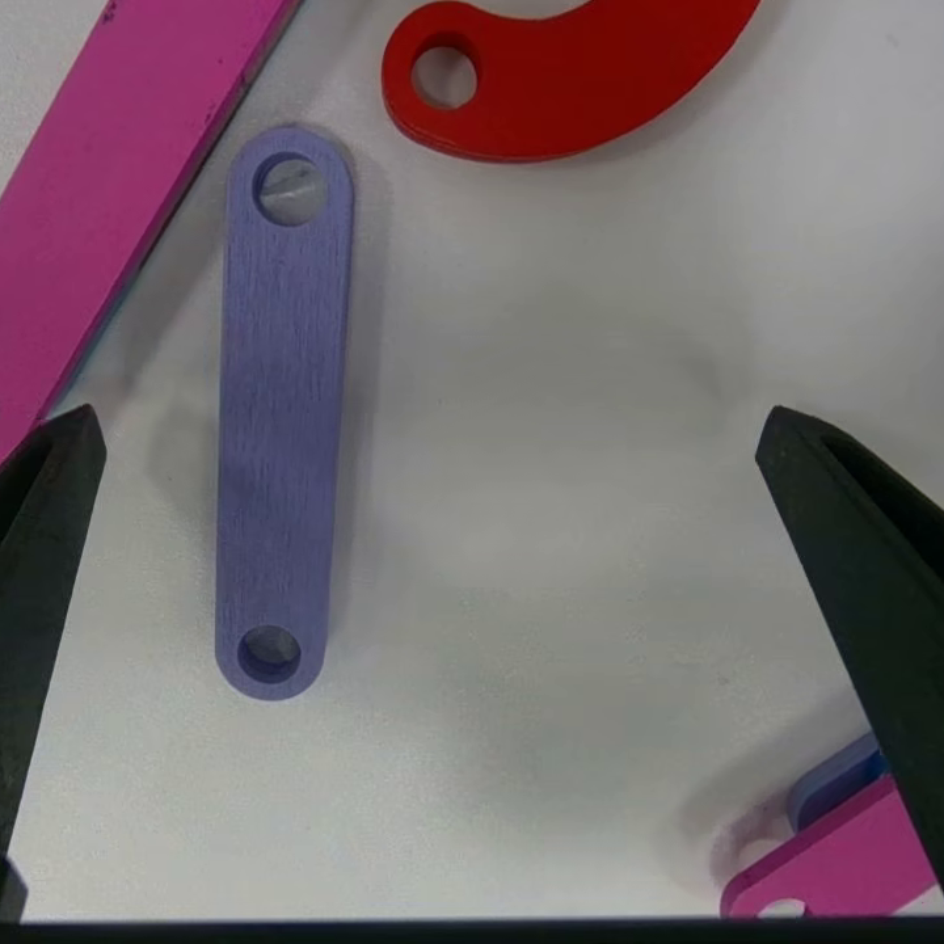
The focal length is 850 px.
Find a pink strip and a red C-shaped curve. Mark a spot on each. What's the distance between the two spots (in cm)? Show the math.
Pink strip: pixel (169, 60), depth ≈ 11.5 cm
Red C-shaped curve: pixel (589, 70), depth ≈ 11.7 cm
Gap across the image ≈ 5.8 cm
Depth gap = 11.7 - 11.5 = 0.2 cm
Straight-line distance = √(gap across the image² + depth gap²) = √(5.8² + 0.2²) = 5.8 cm
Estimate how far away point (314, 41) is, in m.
0.122
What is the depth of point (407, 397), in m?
0.134
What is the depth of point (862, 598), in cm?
9.5
